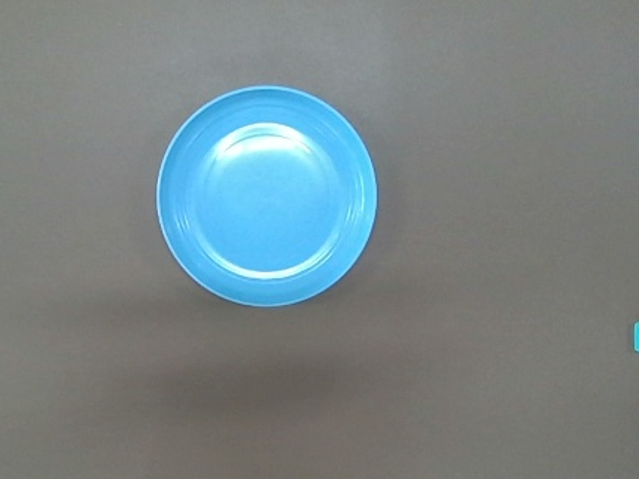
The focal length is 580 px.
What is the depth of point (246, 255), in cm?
54.3
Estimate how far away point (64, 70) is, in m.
0.517
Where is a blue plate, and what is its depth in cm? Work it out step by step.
Pixel: (267, 198)
Opposite edges: (158, 196), (376, 196)
Span in the image = 376 − 158 = 218 px
True span ≈ 19.5 cm
Distance = focal length × true span / span in the image = 580 × 19.5 / 218 = 51.9 cm
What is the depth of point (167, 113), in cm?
52.5
